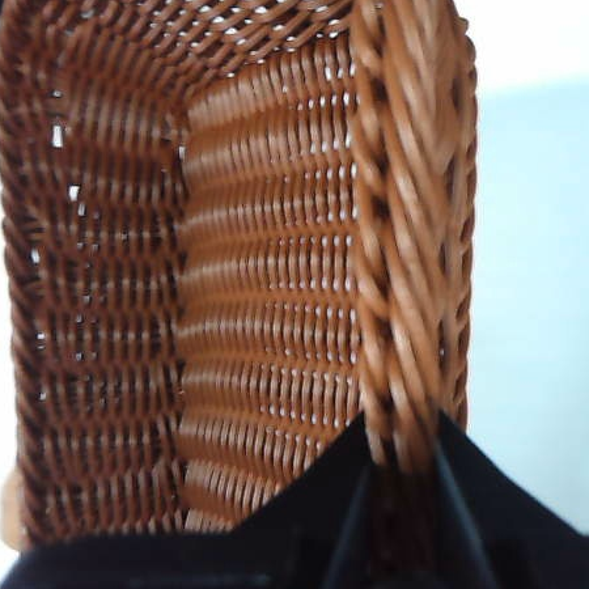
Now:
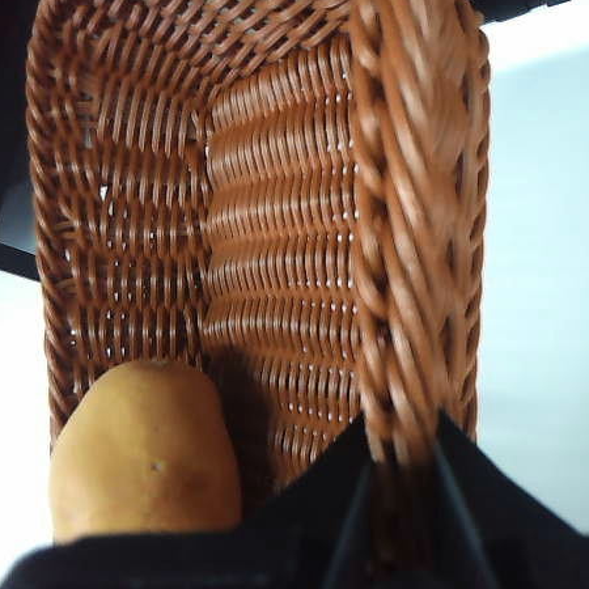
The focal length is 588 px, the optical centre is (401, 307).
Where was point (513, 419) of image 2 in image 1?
[554, 333]
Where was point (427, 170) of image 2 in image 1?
moved
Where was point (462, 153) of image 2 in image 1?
moved
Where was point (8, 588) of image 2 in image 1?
on the gripper
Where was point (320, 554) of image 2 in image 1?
on the gripper
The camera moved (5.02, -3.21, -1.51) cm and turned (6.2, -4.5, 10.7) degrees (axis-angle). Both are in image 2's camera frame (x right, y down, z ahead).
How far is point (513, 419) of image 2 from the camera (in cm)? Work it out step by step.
In image 1: (554, 333)
Lens distortion: small
With the camera's turn undone = (554, 333) rotated by (-6.2, 4.5, -10.7) degrees = (614, 364)
Disparity in x = 614 − 513 = 101 px
Pixels from centre = 614 − 401 = 213 px
Depth = (focal length × move right − pixels from centre × move ahead) / disparity = (588 × 5.02 − 213 × (-1.51)) / 101 = (2951.76 − (-321.63)) / 101 = 3273.39 / 101 = 32.4 cm
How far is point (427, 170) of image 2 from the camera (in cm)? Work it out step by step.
In image 1: it moved, so can't triangulate
Depth ≈ 10.4 cm
